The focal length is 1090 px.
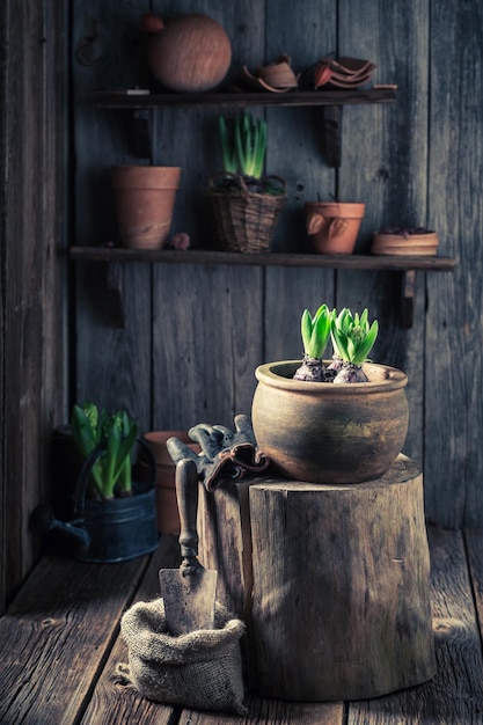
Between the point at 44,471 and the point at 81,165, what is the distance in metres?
1.02

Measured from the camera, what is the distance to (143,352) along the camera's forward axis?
3637 millimetres

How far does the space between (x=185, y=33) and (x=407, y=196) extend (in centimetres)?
85

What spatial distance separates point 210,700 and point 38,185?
5.20 ft

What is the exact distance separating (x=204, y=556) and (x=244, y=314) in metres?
1.20

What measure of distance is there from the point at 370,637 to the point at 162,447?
1238 mm

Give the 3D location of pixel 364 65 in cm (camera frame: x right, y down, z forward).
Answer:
(37, -88, 325)

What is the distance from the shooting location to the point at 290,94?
3.24 metres

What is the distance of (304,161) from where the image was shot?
3.48m

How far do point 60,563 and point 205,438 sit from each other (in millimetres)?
850

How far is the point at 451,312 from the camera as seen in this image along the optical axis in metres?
3.50

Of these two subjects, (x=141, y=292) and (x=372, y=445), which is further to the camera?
(x=141, y=292)

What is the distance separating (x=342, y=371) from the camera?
97.3 inches

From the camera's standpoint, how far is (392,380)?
7.99ft

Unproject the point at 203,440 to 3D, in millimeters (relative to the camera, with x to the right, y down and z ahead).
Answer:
(-93, 189, 2645)

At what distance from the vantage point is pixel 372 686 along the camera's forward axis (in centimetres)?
241

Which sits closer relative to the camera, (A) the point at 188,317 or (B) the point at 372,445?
(B) the point at 372,445

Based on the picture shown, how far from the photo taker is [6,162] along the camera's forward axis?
9.35 ft

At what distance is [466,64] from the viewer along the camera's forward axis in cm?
337

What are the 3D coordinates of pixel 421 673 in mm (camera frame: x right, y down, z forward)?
(407, 705, 2477)
